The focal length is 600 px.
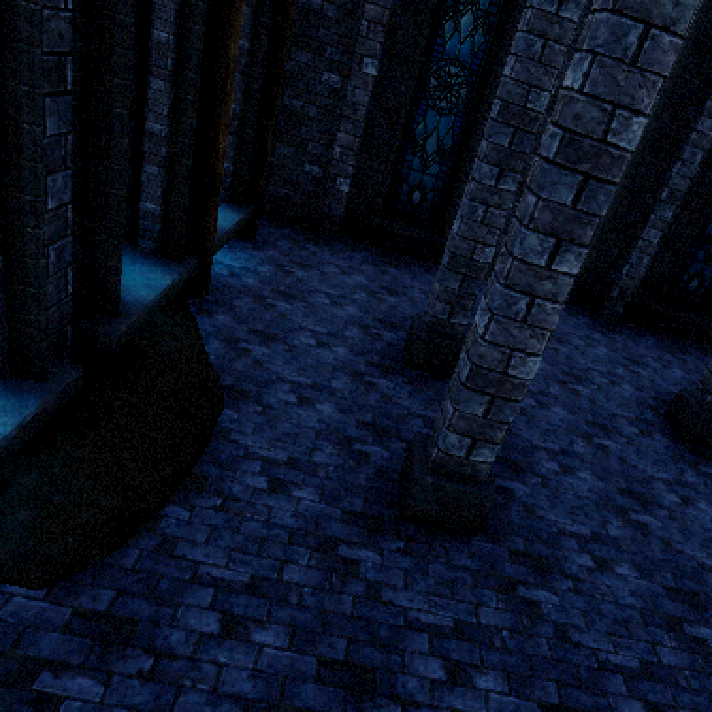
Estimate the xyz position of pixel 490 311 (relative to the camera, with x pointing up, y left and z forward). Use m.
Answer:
(0.29, -0.98, 4.34)

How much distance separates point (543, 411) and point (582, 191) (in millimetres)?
4288

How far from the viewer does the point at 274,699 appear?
3.31m

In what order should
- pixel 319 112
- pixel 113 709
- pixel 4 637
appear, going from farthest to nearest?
1. pixel 319 112
2. pixel 4 637
3. pixel 113 709

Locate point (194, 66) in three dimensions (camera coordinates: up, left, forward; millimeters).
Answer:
(2725, 1520, 6430)

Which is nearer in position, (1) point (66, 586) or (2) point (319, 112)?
(1) point (66, 586)

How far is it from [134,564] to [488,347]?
2877mm

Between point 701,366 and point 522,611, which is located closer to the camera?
point 522,611

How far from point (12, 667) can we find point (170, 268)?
4665 mm

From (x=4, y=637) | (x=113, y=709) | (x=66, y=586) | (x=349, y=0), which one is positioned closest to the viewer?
(x=113, y=709)

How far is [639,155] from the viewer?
11.2 metres

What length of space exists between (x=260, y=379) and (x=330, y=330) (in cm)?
186

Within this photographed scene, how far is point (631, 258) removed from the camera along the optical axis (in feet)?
38.7

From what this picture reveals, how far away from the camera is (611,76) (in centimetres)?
367

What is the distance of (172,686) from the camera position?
326 centimetres

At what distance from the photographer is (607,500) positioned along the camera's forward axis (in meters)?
6.14

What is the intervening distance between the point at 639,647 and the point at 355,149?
31.3 feet

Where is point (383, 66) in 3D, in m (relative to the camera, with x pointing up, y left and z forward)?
(4.87, -0.54, 11.20)

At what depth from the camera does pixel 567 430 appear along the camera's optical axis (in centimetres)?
739

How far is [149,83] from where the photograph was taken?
641 centimetres

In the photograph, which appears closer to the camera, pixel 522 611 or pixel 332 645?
pixel 332 645

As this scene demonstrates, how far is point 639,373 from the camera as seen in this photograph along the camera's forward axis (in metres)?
9.97

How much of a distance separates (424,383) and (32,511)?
4.66 meters
